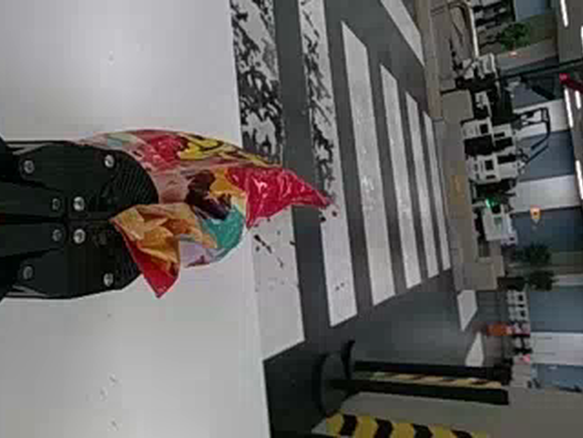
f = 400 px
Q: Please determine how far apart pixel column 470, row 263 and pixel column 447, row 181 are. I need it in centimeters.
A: 133 centimeters
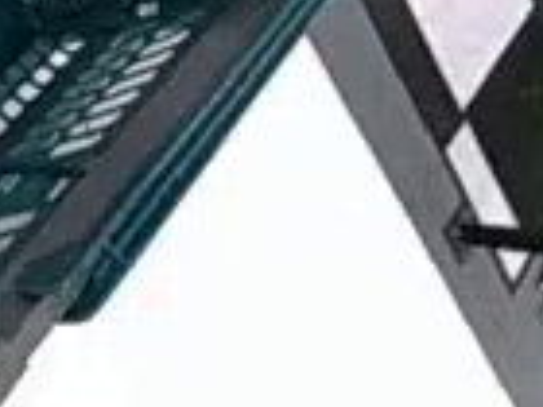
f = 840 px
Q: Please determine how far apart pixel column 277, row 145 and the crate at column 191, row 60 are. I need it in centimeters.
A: 22 centimeters
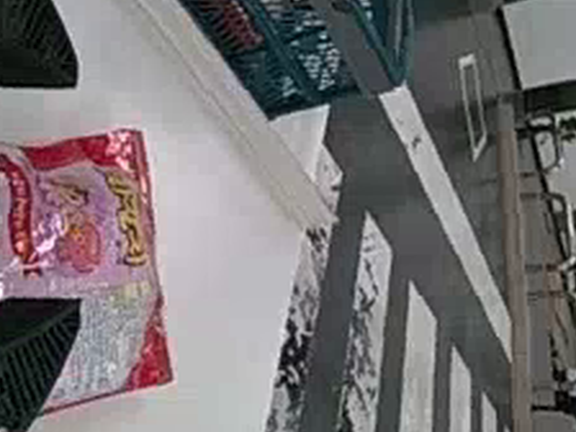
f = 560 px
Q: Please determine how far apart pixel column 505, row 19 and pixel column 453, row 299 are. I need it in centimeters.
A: 687 centimeters
